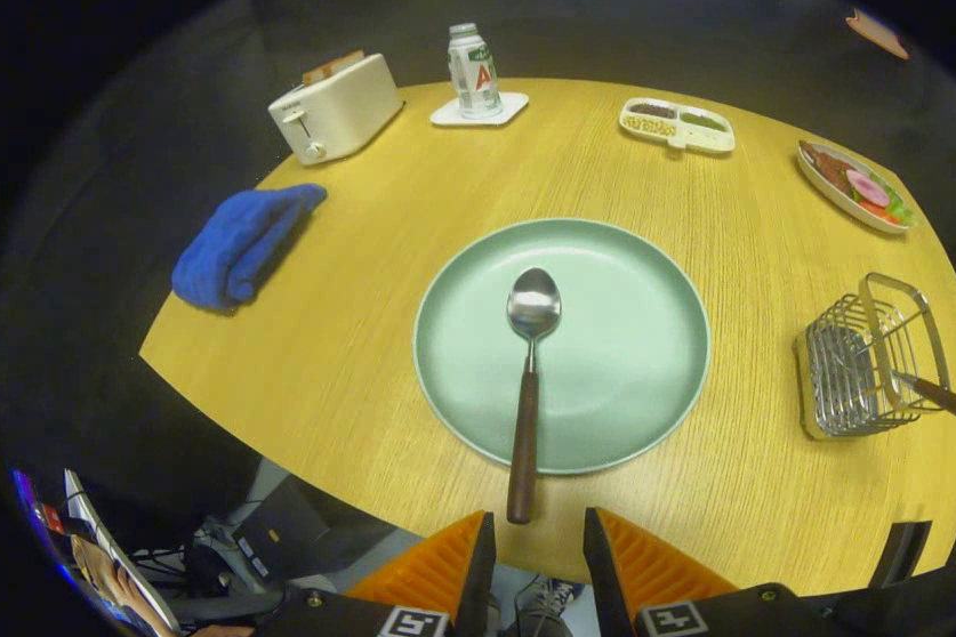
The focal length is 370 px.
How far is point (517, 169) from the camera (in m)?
0.365
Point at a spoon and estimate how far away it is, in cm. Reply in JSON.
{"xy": [529, 378], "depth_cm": 23.6}
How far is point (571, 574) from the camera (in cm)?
20.6
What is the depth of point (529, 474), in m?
0.195
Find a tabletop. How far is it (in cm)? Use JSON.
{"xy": [360, 321], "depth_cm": 29.8}
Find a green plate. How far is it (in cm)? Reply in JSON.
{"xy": [634, 332], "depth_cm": 26.4}
